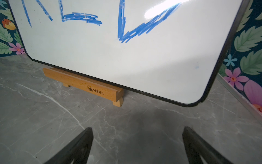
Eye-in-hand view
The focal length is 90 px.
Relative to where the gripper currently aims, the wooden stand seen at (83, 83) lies 10.0 centimeters to the left and 0.3 centimeters up.
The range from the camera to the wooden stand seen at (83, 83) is 17.6 centimeters.
